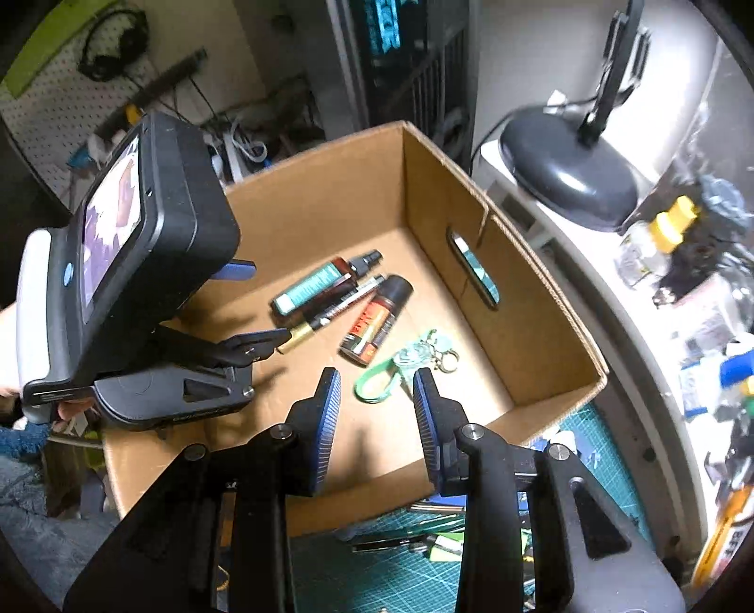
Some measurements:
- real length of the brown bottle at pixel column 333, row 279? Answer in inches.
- 5 in
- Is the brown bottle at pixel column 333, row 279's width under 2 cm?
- Nope
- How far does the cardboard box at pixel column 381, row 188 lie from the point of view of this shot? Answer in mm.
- 298 mm
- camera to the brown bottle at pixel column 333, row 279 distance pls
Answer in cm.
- 30 cm
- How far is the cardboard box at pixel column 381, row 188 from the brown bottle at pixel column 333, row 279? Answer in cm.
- 11 cm
